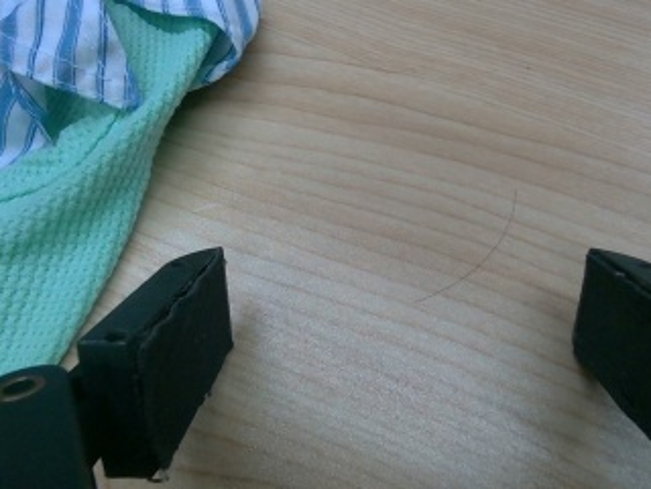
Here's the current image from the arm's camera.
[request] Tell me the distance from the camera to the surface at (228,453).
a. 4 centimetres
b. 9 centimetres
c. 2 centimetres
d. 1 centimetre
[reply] b.
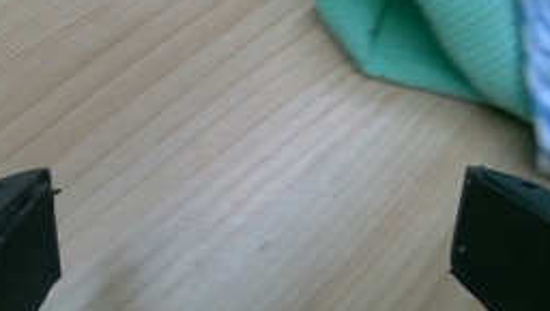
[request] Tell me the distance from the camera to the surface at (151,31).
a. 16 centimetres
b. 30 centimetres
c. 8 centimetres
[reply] a.
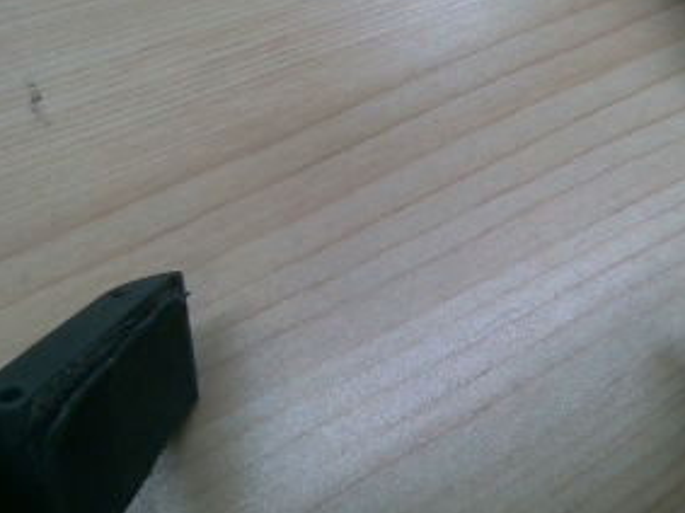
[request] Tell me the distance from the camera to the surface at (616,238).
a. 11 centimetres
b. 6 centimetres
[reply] a.
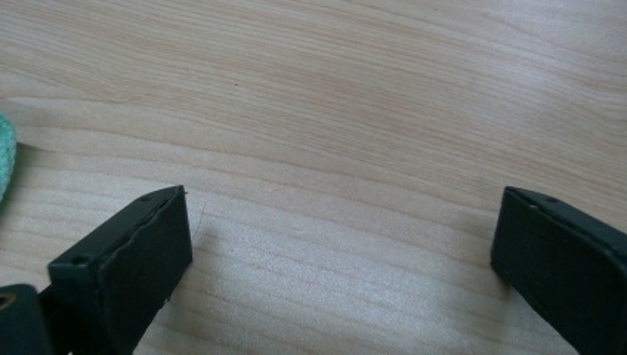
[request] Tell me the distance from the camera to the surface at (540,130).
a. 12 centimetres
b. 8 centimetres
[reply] a.
